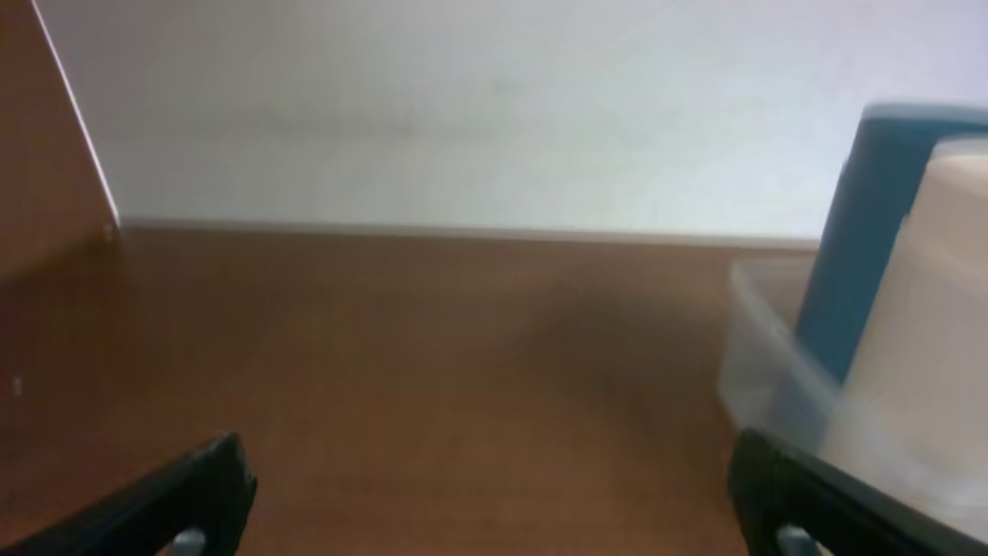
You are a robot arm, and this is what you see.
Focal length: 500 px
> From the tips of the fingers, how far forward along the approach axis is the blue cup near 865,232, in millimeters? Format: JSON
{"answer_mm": 166}
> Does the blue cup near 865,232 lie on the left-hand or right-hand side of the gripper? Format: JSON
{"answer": "right"}
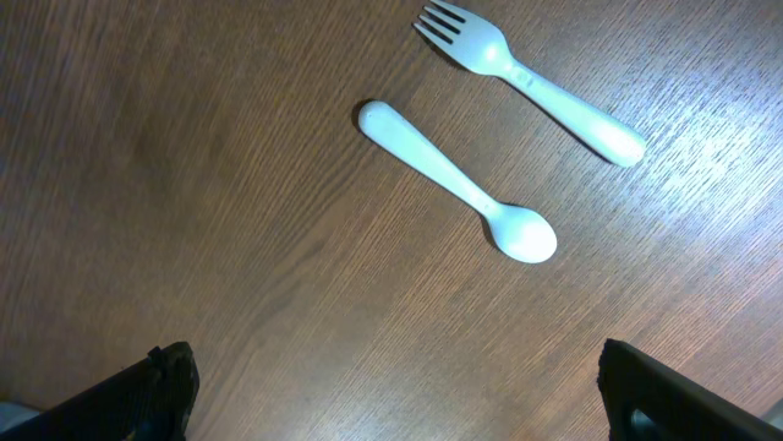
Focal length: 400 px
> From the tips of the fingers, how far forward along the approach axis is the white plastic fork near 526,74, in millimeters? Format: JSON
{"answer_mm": 171}
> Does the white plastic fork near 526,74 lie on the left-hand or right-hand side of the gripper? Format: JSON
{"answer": "right"}
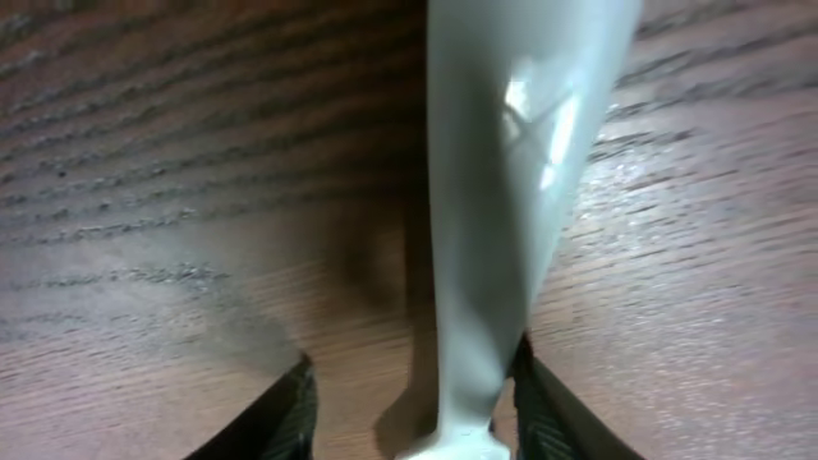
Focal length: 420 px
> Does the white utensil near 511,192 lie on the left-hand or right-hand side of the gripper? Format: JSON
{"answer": "right"}
